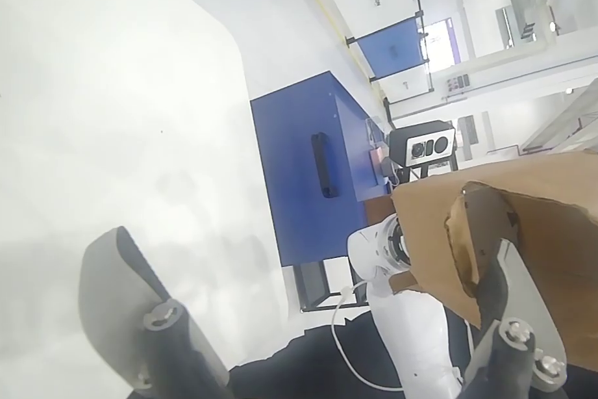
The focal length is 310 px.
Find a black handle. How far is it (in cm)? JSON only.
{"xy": [319, 140], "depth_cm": 66.3}
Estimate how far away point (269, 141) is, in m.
0.691
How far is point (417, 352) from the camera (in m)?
0.427
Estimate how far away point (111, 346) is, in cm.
7.1
